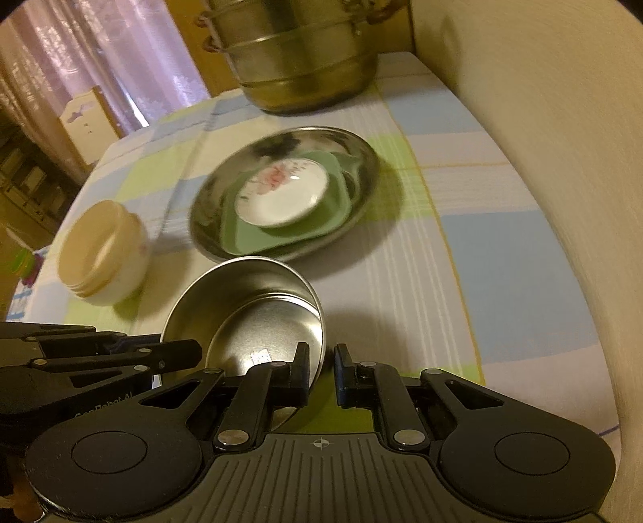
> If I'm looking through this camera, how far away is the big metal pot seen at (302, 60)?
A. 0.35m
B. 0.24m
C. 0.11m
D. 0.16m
A.
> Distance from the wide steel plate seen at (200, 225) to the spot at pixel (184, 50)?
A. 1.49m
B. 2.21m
A.
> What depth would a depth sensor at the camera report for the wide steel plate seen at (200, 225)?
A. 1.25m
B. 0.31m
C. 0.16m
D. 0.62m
B.
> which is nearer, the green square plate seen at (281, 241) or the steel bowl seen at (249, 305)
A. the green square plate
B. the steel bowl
B.
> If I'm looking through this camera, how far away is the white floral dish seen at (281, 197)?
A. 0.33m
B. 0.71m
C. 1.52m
A.
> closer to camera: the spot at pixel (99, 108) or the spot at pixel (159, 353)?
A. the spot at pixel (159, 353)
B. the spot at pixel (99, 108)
A.
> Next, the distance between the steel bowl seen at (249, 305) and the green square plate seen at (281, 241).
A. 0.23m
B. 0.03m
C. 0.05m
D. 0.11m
D.
